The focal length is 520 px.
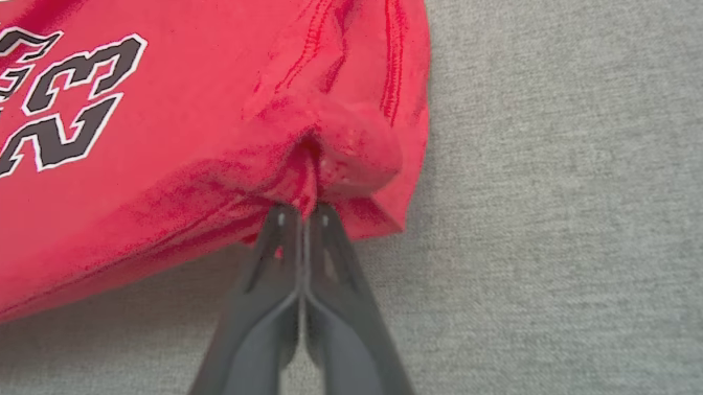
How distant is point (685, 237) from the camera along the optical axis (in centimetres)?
14.6

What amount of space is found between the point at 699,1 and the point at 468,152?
3.54 inches

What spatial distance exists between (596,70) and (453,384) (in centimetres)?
10.9

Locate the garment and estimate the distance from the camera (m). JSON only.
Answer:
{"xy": [118, 108], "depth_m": 0.228}

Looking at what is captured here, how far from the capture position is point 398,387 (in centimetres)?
6.9

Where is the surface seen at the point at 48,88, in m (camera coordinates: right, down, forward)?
(-0.169, -0.061, 0.265)

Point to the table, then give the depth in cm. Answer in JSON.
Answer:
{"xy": [663, 210], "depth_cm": 15.1}

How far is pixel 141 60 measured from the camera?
0.246 meters

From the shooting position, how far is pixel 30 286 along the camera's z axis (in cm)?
15.2

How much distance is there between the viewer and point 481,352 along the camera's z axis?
0.149m

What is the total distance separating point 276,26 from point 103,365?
154 millimetres

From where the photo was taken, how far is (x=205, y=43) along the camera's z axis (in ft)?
0.769

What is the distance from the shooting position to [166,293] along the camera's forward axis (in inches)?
7.30

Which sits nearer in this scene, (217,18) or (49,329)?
(49,329)

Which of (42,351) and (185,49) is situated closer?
(42,351)

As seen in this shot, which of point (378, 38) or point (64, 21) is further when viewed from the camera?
point (64, 21)

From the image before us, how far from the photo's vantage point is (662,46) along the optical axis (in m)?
0.172

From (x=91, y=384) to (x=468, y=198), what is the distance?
0.148m

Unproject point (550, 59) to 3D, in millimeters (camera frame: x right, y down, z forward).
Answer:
(67, -48, 182)
